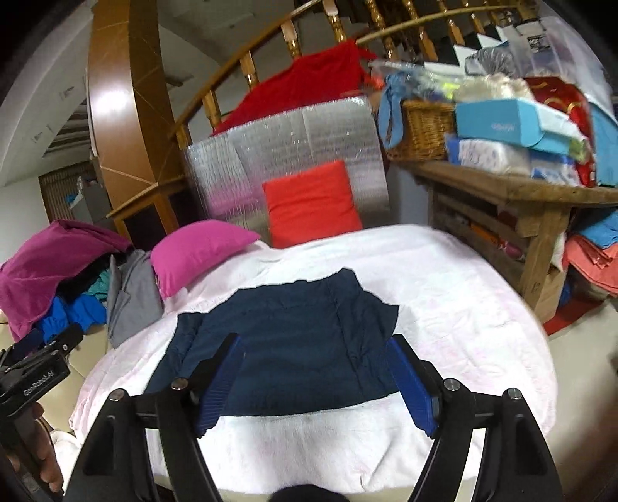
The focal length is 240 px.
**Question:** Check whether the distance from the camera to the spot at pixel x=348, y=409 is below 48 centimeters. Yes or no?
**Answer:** yes

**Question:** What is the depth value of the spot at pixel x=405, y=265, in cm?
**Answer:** 62.3 centimeters from the camera.

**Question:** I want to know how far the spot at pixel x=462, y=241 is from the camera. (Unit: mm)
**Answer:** I'd say 937 millimeters.

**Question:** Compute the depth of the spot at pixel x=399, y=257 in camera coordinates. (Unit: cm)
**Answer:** Close to 66.6 centimeters.

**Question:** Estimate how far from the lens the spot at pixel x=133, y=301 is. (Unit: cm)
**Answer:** 71.9 centimeters from the camera.

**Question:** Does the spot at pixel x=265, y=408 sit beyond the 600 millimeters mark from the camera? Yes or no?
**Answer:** no

